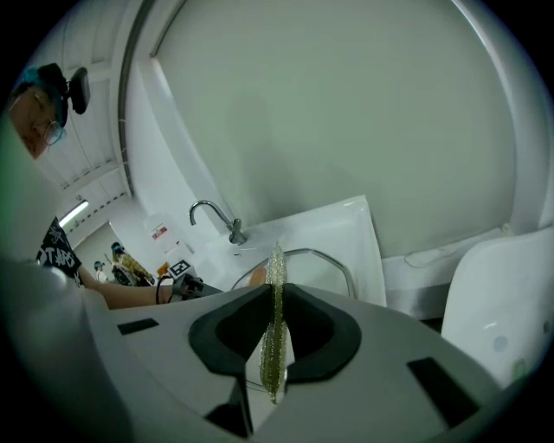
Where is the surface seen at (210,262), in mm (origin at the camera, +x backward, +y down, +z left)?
(-700, 248, 398)

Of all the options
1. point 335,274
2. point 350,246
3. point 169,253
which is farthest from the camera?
point 169,253

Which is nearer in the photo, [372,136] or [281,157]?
[372,136]

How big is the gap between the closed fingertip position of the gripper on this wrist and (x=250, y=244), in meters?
0.447

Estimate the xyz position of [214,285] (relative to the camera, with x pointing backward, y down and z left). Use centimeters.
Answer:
(-63.0, 35.3, 35.0)

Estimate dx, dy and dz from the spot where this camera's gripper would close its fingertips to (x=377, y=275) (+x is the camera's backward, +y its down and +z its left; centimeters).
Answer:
(-6.2, 3.4, -16.4)

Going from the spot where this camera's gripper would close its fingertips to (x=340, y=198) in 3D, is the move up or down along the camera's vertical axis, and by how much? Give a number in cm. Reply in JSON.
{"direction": "up", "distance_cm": 14.0}

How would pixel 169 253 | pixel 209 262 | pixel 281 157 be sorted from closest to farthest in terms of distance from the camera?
pixel 281 157
pixel 209 262
pixel 169 253

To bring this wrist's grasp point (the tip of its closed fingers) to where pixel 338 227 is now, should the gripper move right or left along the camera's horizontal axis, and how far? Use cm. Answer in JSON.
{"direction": "right", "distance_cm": 17.4}

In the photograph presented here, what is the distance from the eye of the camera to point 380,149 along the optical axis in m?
0.332

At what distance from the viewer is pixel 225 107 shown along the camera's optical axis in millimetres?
489

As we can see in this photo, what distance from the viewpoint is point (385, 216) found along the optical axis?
16.92 inches

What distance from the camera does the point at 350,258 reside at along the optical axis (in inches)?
9.17

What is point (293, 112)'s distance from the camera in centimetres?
39.9

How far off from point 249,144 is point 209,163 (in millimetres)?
354

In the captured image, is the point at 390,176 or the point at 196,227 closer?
the point at 390,176

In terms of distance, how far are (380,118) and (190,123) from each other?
3.237 feet

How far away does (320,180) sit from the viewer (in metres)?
0.488

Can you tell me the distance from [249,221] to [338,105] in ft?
2.358

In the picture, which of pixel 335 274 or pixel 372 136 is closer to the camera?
pixel 335 274

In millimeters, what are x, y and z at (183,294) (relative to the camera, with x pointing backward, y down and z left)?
(-263, 188, 240)

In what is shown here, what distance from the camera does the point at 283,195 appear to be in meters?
0.600

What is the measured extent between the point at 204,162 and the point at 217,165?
133 millimetres

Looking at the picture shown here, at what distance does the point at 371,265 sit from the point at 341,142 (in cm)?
39.8

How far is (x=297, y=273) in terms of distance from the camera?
0.931ft

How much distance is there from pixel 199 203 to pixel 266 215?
1.129ft

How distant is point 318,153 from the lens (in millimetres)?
439
